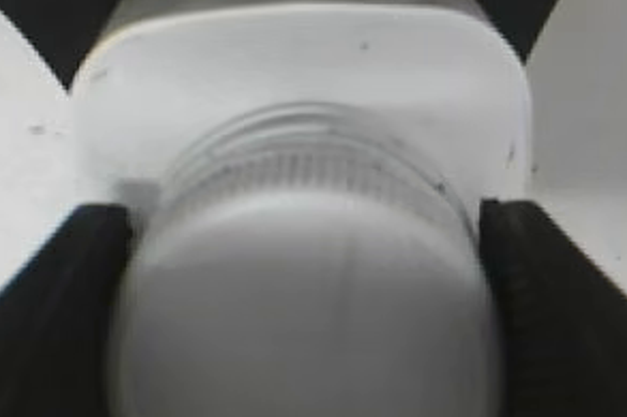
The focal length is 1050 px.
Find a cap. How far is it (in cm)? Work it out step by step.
Pixel: (311, 383)
Edges: (114, 333), (495, 333)
Apparent span = 495 - 114 = 381 px
Real span ≈ 3.5 cm
Depth = focal length × real span / apparent span = 1050 × 3.5 / 381 = 9.6 cm
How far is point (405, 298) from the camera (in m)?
0.093
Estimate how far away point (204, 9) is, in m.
0.116
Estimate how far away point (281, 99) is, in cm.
11.6
